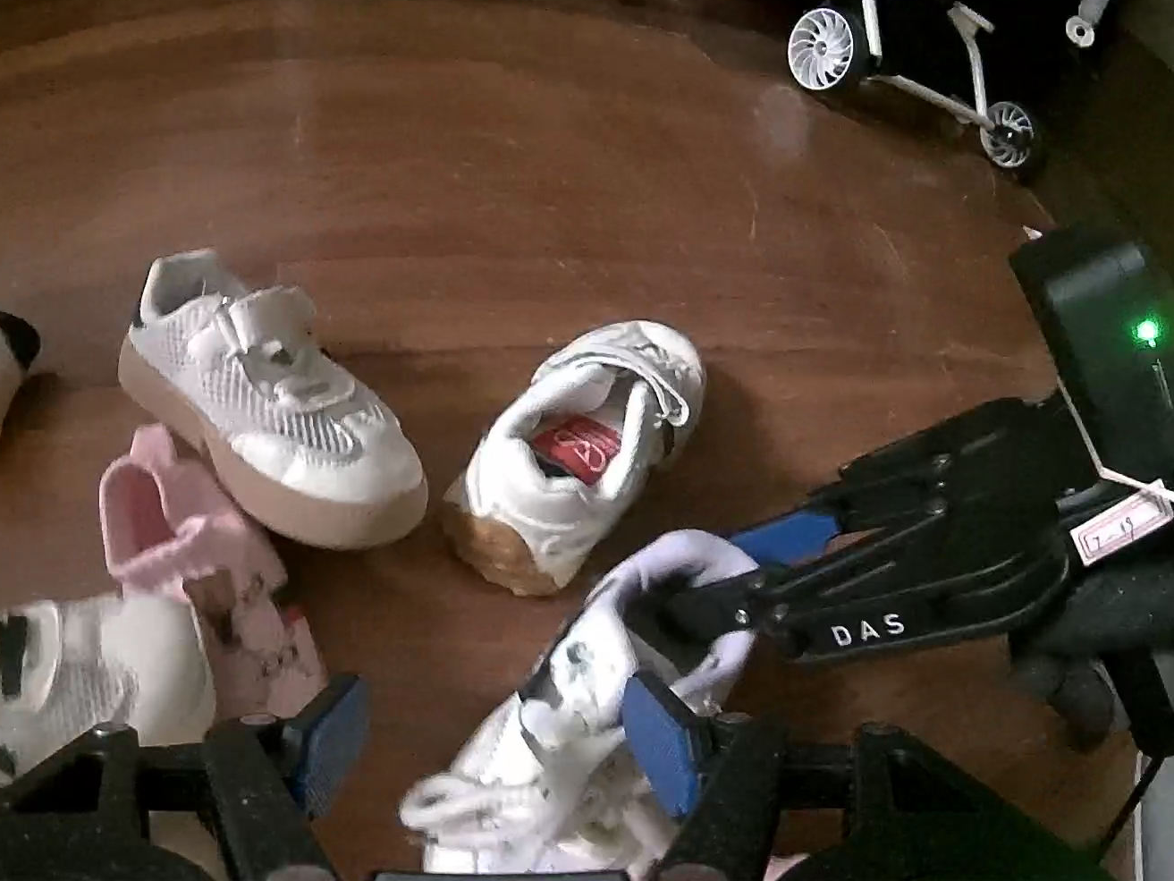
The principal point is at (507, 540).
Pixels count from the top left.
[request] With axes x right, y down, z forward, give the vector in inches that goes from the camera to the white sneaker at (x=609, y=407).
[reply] (1.5, -1.7, 10.0)
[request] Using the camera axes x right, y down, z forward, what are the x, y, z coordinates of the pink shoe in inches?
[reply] (-4.5, 0.2, 8.4)
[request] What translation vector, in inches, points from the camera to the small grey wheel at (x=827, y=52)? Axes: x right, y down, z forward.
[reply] (14.7, -21.6, 22.6)
